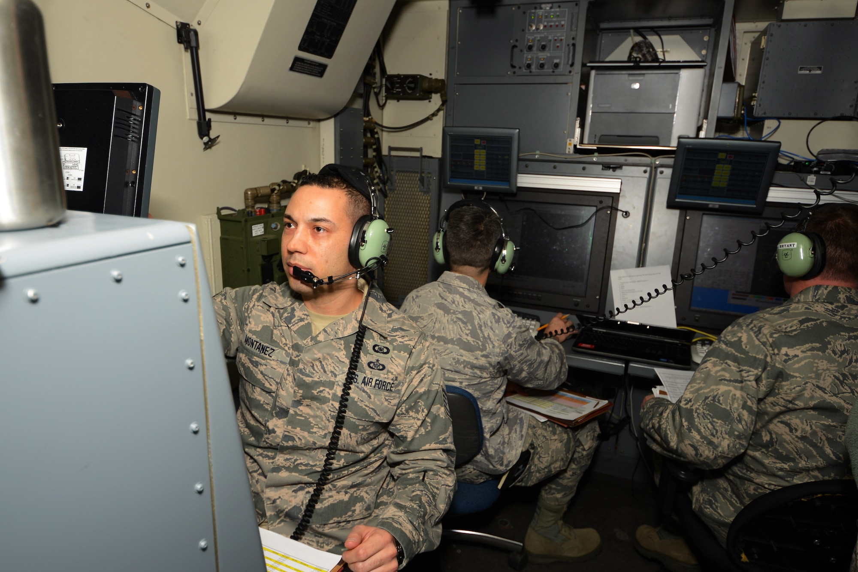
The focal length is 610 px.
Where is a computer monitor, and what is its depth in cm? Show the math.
Position in the image: (556, 249)
Edges: (545, 307), (568, 191)
Span in the image = sqrt((568 - 545)^2 + (307 - 191)^2) = 118 px
True span: about 45.8 cm
Distance from the camera = focal length * true span / span in the image = 610 * 45.8 / 118 = 236.8 cm
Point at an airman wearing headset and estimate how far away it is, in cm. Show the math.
Position in the image: (491, 365)
Edges: (445, 213), (569, 558)
Span in the image = sqrt((569 - 445)^2 + (558 - 213)^2) = 367 px
True span: about 112.8 cm
Distance from the camera = focal length * true span / span in the image = 610 * 112.8 / 367 = 187.5 cm
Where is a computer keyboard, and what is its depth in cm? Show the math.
Position in the image: (636, 343)
Edges: (577, 336), (689, 349)
Span in the image = sqrt((689 - 577)^2 + (349 - 336)^2) = 113 px
True span: about 38.7 cm
Distance from the camera = focal length * true span / span in the image = 610 * 38.7 / 113 = 208.9 cm
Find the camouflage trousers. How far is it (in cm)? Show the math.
Position in the image: (550, 460)
Edges: (462, 481), (598, 443)
Span in the image = sqrt((598 - 462)^2 + (481 - 443)^2) = 141 px
True span: about 46.0 cm
Distance from the camera = focal length * true span / span in the image = 610 * 46.0 / 141 = 199.0 cm
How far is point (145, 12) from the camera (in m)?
1.681
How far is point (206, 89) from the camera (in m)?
1.912
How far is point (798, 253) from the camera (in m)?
1.596
